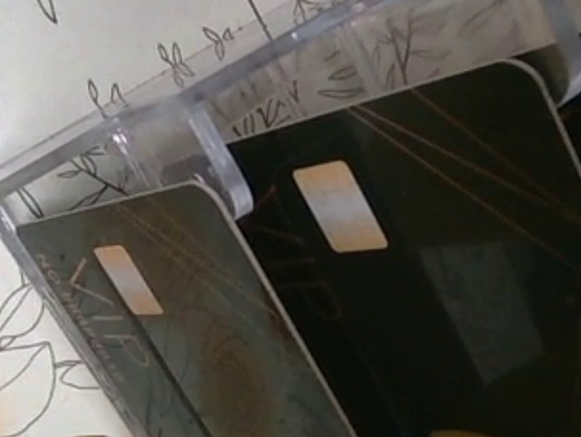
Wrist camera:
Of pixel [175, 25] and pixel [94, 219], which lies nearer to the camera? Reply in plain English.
Going with pixel [94, 219].
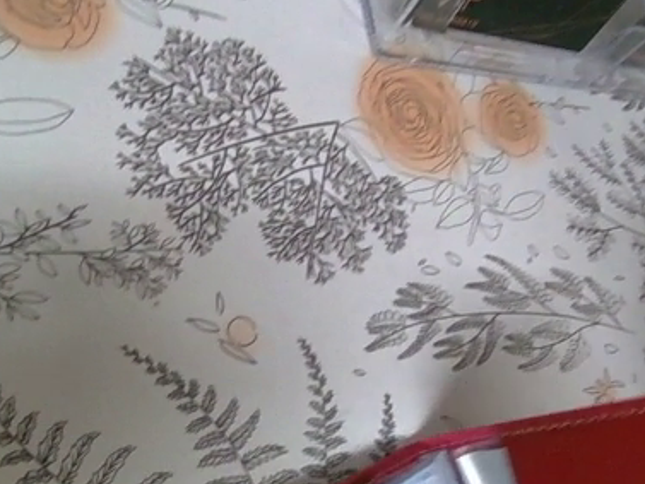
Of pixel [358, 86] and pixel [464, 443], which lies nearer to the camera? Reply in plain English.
Going with pixel [464, 443].
